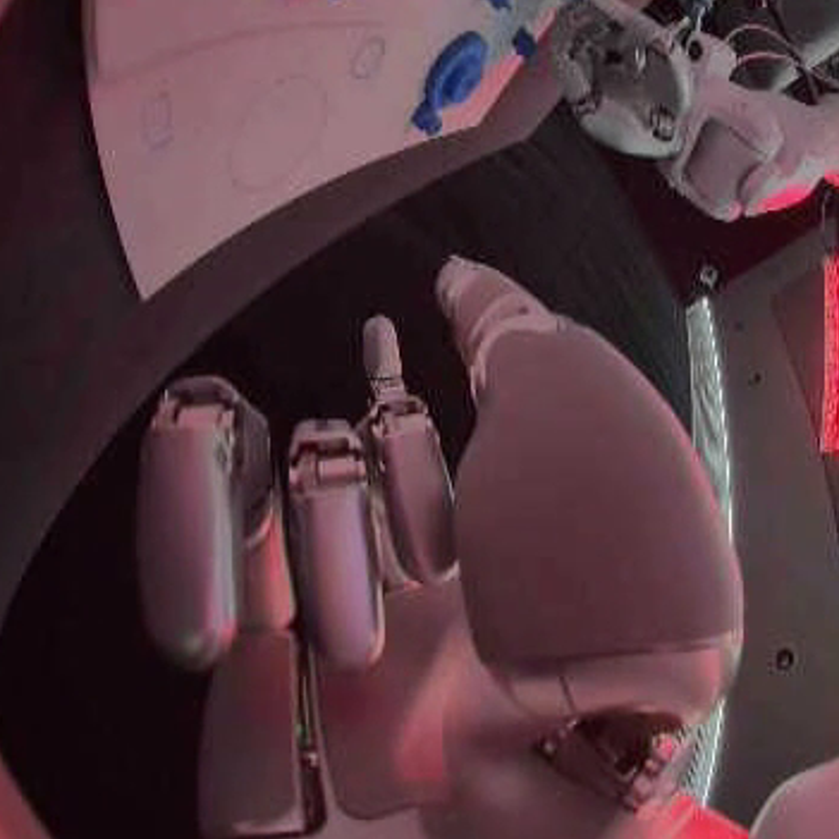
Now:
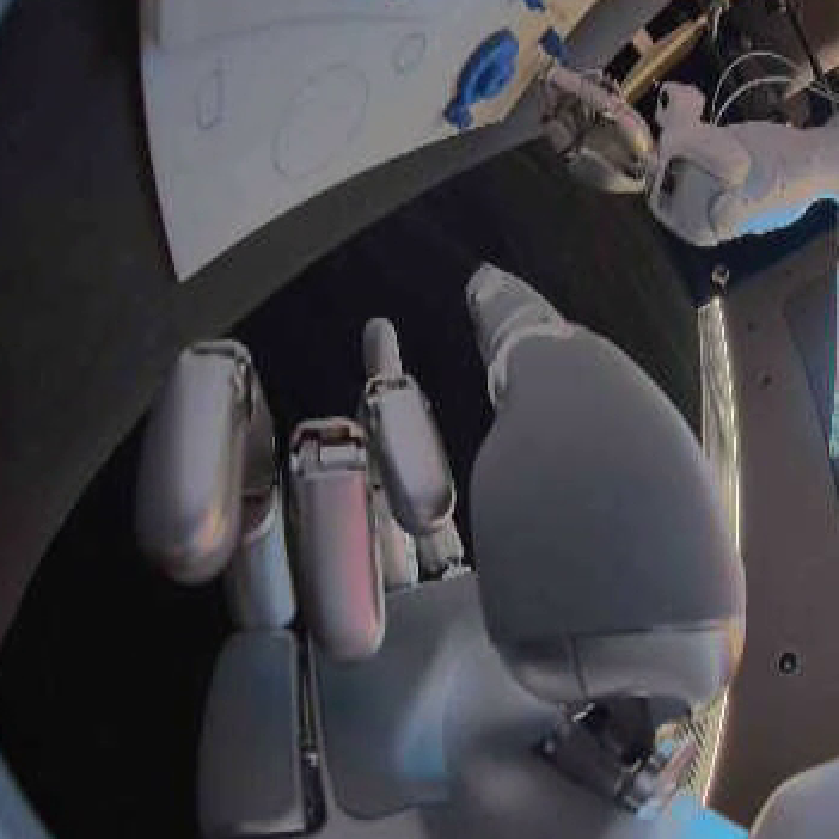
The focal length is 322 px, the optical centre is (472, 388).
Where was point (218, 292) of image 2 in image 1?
[186, 308]
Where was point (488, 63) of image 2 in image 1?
[455, 66]
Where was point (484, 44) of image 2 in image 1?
[449, 46]
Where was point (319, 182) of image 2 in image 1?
[282, 194]
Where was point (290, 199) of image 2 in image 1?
[252, 213]
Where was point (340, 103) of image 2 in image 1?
[297, 114]
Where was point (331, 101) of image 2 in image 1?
[286, 113]
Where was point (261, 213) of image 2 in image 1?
[223, 228]
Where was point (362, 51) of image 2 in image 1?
[315, 60]
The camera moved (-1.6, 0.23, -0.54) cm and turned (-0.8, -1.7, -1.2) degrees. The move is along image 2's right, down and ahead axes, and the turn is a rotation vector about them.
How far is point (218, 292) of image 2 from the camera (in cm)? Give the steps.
Match in image 1: (186, 308)
Lens distortion: too large to triangulate
Estimated depth ~ 18.0 cm
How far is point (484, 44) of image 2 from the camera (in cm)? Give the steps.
Match in image 1: (449, 46)
Lens distortion: too large to triangulate
Estimated depth ~ 19.0 cm
